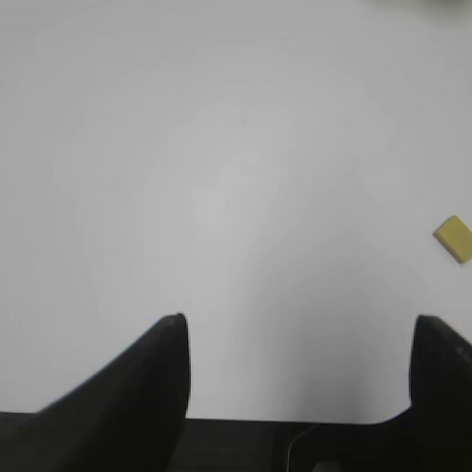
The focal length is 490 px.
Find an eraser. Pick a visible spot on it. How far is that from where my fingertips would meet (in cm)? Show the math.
Where the fingertips would meet: at (299, 364), depth ≈ 12.0 cm
Eraser: at (453, 233), depth ≈ 38.2 cm
Ahead = object depth - fingertip depth = 38.2 - 12.0 = 26.2 cm
Right of the fingertips ≈ 12.7 cm
Down from the fingertips ≈ -2.5 cm
Distance = √(ahead² + right² + down²) = √(26.2² + 12.7² + (-2.5)²) = 29.2 cm
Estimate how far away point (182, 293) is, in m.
0.376
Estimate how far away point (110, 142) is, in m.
0.399
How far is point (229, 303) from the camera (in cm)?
37.6
